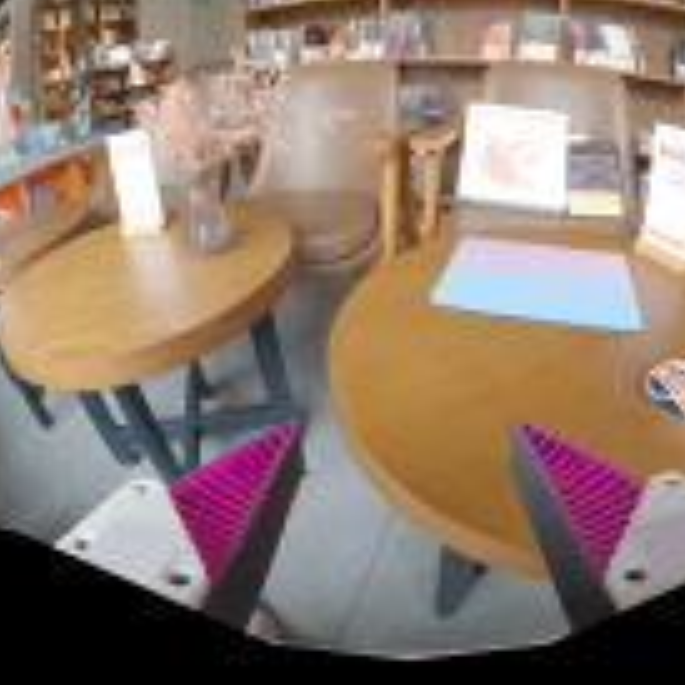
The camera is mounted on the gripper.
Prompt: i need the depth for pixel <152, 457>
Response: 68.9 centimeters.

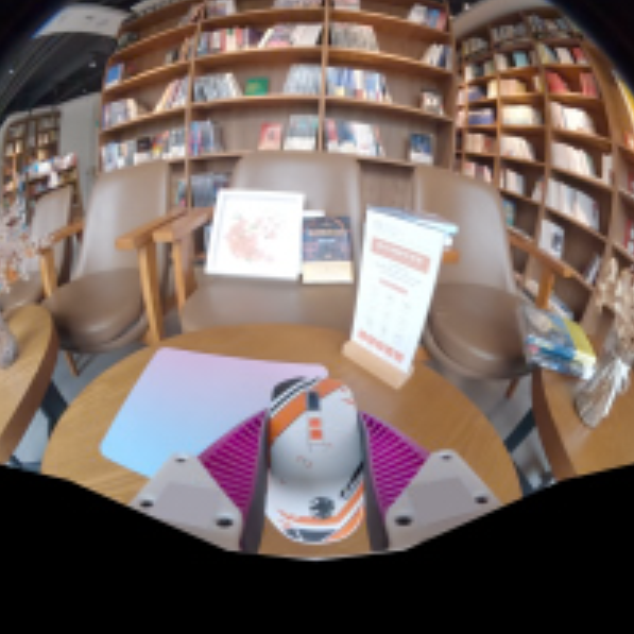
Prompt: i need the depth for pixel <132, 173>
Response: 81.3 centimeters.

